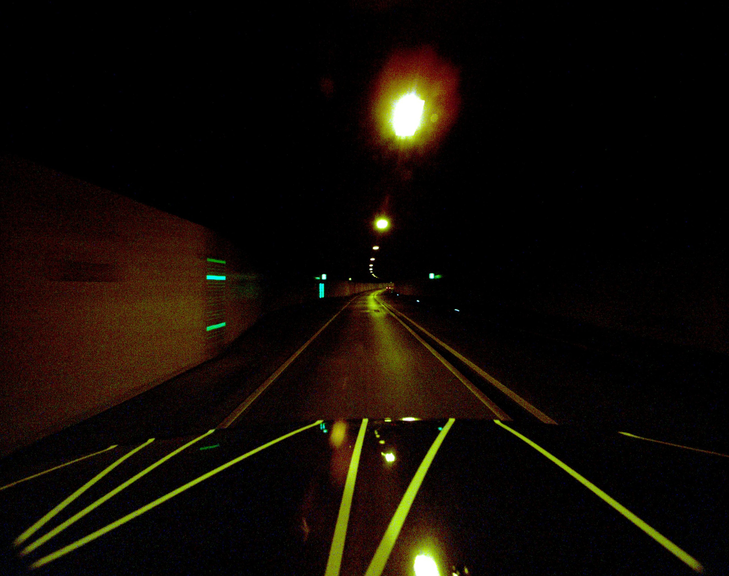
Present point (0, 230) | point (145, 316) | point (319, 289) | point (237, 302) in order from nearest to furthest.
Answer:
point (0, 230) → point (145, 316) → point (237, 302) → point (319, 289)

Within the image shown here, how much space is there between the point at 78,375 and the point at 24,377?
0.44 meters

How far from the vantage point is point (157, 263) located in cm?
379

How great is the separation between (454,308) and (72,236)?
58.5 feet

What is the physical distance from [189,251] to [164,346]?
164 centimetres

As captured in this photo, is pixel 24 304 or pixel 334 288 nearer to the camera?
pixel 24 304

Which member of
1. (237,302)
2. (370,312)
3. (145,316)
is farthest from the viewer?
(370,312)

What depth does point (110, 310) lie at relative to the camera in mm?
3081

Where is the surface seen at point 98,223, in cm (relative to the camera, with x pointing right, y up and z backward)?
(-308, 77, -295)

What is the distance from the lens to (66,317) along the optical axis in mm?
2627

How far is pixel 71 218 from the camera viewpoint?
8.82 ft

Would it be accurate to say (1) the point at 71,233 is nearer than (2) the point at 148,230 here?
Yes

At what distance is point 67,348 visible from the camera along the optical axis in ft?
8.64

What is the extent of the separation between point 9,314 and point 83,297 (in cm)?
59

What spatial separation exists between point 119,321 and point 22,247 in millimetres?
1197

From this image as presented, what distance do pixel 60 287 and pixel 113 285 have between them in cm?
54

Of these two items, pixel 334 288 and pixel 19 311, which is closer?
pixel 19 311

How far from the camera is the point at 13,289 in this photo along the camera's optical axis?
223 centimetres

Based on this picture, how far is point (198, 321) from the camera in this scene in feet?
15.5

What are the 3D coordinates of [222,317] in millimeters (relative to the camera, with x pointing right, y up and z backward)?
(-3257, -592, -5797)

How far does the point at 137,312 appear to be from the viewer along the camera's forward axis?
11.3 feet

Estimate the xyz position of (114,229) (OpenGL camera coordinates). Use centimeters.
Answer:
(-308, 74, -314)

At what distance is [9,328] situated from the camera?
7.25ft
